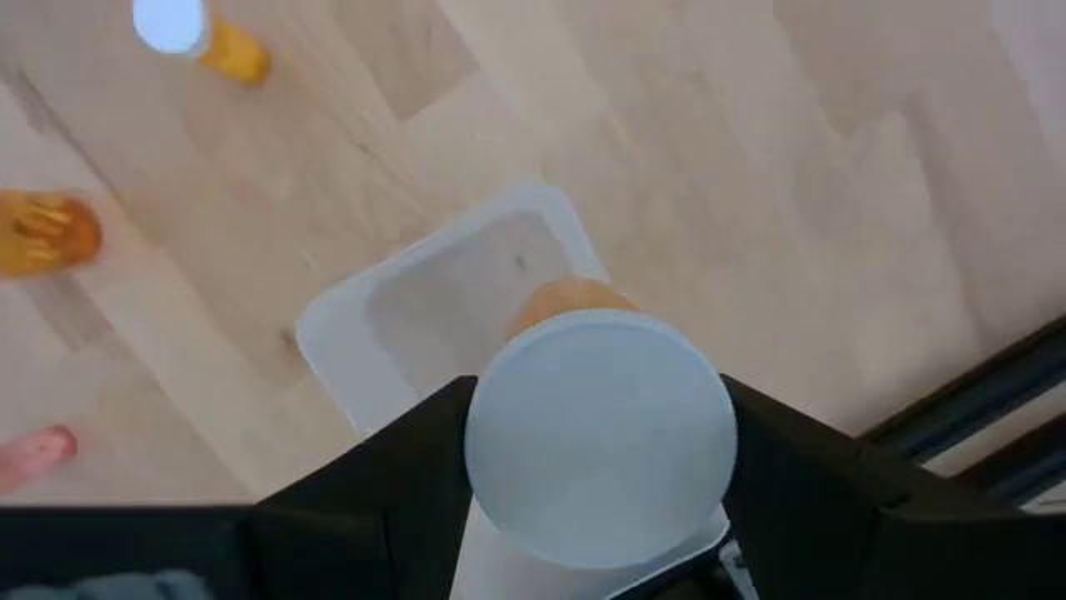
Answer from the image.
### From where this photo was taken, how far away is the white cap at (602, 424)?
3.3 inches

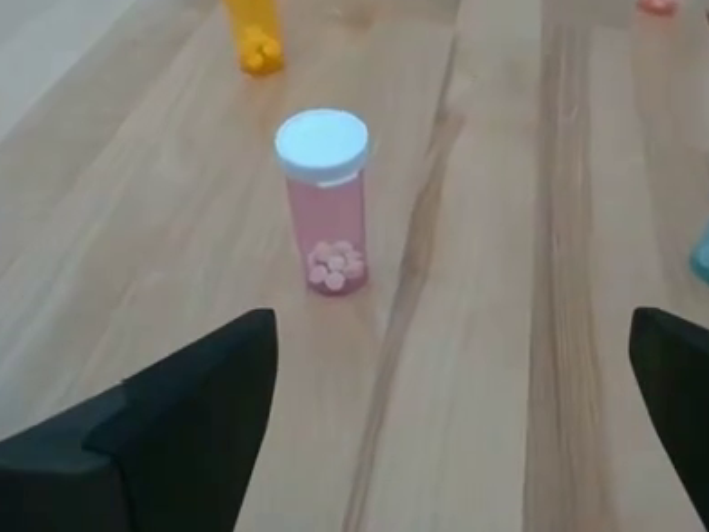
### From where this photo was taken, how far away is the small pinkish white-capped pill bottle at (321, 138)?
6.5 inches

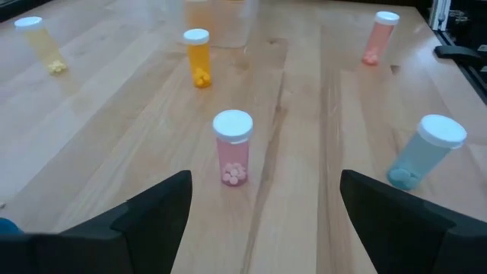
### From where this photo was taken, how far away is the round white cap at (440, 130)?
6.3 inches

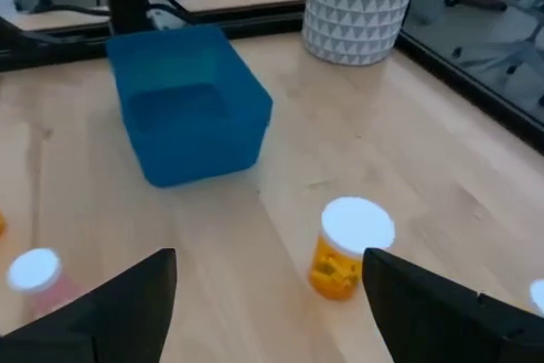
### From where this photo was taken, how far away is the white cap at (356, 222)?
8.5 inches

